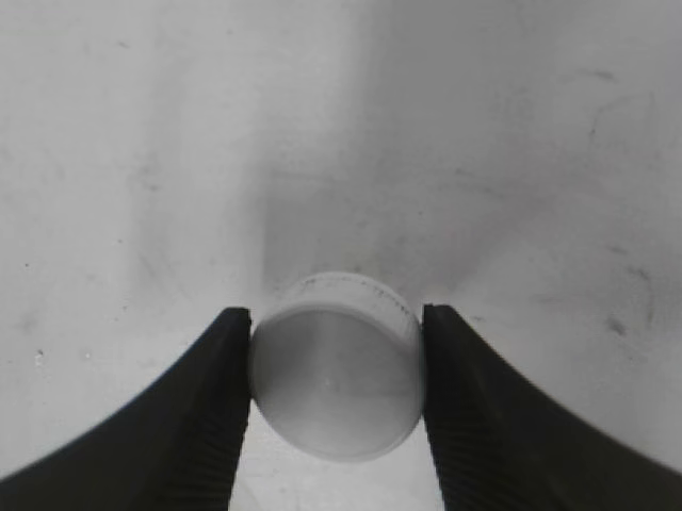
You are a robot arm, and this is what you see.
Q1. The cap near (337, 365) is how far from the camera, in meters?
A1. Approximately 0.11 meters

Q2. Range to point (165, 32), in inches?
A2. Approximately 5 inches

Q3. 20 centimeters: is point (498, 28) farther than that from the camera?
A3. No

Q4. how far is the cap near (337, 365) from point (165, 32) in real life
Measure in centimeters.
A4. Approximately 9 centimeters

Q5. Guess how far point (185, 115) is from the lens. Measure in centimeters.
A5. Approximately 14 centimeters

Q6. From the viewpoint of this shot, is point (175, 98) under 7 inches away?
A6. Yes

